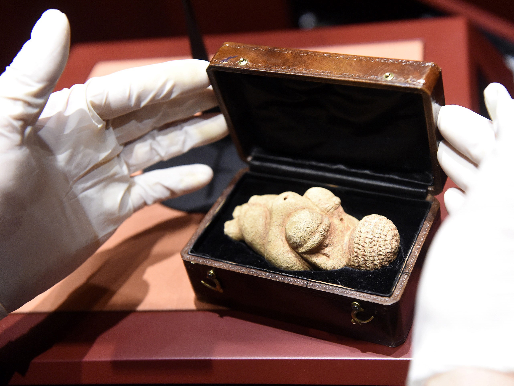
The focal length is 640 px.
In the comparison between the stone figurine and the point at <315, 174>, the closer to the camera is the stone figurine.
The open case lid is at a depth of 41.0 cm.
From the lens, the point at <105, 308> is about 43.2 cm away.
A straight line from the open case lid located at <333, 111> to the stone figurine located at <312, 232> would be 8.3 cm long.
As far as I can tell, the point at <101, 183> is 42.8 cm from the camera.
In the real scene, the point at <101, 183> and the point at <249, 115> are separated by 10.9 cm, point to point.
The distance between the lens and the point at <249, 115> is 44.1 cm.
